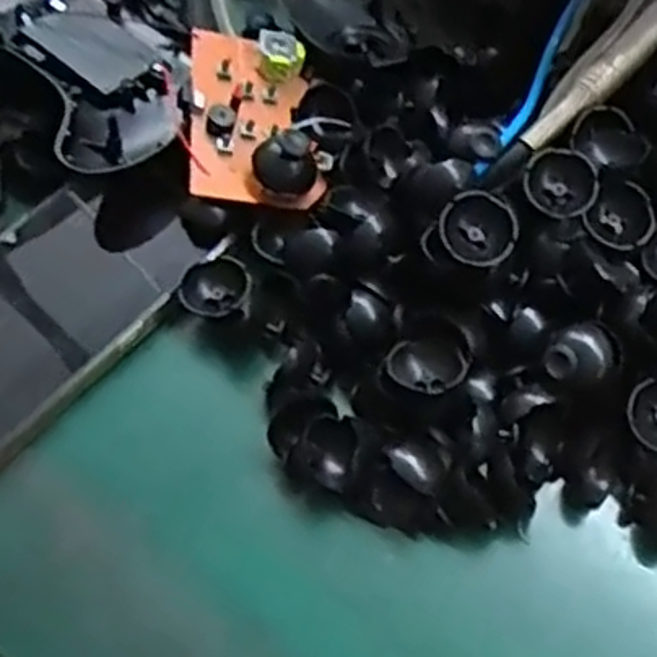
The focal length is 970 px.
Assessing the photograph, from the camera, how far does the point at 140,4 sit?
0.468m

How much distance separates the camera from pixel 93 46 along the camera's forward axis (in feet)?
1.493

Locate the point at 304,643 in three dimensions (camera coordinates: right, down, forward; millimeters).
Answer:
(-7, 107, 335)

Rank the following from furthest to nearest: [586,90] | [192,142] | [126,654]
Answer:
1. [192,142]
2. [586,90]
3. [126,654]

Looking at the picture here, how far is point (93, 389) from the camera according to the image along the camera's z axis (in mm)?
395

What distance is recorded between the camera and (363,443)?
0.346 meters

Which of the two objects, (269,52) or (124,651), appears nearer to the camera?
(124,651)

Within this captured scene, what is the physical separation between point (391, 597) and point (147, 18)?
289mm

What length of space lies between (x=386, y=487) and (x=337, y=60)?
208 millimetres

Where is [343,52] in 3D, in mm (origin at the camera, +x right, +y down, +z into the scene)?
(8, -128, 453)

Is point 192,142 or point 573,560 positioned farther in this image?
point 192,142

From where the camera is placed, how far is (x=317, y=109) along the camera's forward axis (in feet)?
1.425

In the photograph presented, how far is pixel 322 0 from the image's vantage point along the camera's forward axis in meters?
0.465

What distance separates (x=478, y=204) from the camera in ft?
1.146

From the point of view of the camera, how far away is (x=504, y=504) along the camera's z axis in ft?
1.125

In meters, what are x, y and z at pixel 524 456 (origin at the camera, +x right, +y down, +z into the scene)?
(0.071, 0.046, 0.342)

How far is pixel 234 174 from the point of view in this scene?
412 millimetres

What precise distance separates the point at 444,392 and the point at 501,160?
3.83 inches

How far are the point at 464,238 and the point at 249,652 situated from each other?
162 mm

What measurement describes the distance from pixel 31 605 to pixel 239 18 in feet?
0.929

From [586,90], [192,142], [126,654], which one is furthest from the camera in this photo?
[192,142]

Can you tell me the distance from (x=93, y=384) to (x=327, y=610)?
0.422ft

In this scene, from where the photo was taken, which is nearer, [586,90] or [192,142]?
[586,90]
